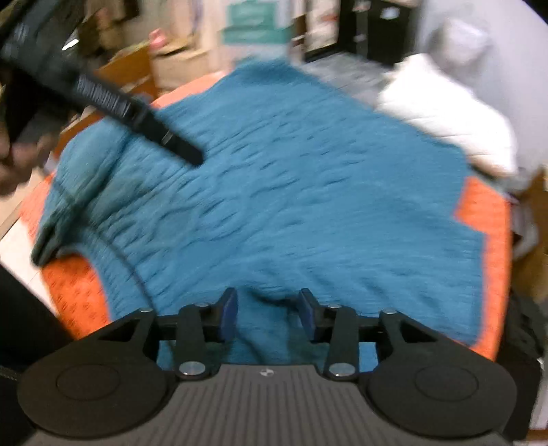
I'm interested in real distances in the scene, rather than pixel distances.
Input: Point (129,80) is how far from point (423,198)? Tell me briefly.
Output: 81.7cm or so.
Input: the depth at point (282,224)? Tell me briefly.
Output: About 28.1cm from the camera.
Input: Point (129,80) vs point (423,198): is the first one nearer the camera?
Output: nope
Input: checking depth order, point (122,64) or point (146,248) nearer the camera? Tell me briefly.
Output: Point (146,248) is nearer the lens.
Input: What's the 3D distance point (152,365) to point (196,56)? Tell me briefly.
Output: Approximately 303.0cm.
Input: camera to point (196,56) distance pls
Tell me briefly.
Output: About 220.8cm from the camera.
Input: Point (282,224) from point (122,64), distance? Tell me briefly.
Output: Looks like 72.2cm.
